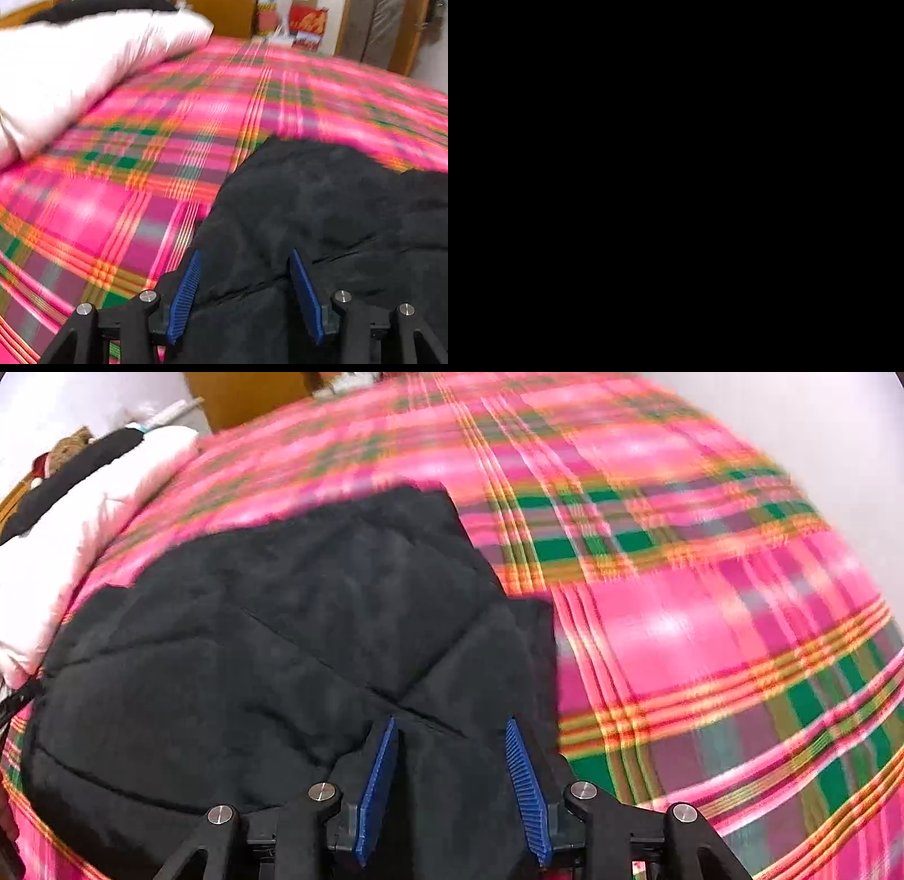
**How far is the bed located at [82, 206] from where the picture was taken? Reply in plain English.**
From the viewpoint of this photo, the bed located at [82, 206] is 23.7 cm away.

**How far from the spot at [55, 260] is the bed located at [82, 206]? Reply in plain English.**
The direct distance between the bed located at [82, 206] and the spot at [55, 260] works out to 7.6 cm.

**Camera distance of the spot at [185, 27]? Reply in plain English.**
The spot at [185, 27] appears at a camera distance of 63.5 cm.

